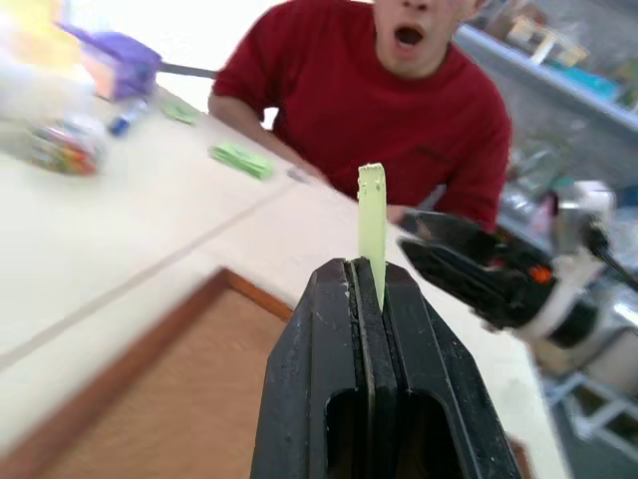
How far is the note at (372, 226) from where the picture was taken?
about 89 mm

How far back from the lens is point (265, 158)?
about 667 mm

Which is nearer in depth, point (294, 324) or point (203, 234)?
point (294, 324)

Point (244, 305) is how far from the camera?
about 310 mm

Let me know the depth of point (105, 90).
about 523 mm

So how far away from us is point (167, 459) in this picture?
about 192 mm

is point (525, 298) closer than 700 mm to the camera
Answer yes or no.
yes

